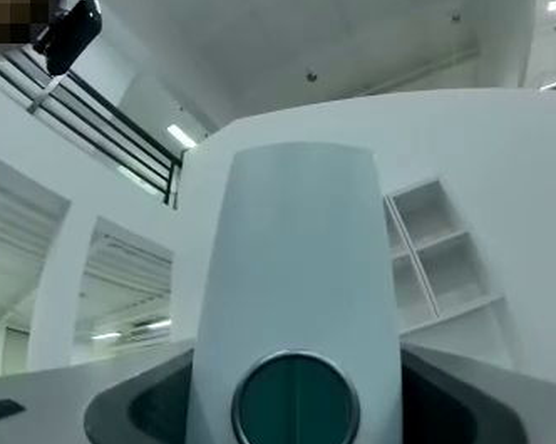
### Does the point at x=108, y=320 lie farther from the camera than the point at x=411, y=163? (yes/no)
yes

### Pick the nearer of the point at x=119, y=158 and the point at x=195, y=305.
point at x=195, y=305

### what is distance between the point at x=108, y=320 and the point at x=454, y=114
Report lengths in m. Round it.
5.9

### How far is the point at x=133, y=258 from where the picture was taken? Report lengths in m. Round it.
2.4

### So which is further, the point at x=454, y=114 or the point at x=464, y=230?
point at x=454, y=114

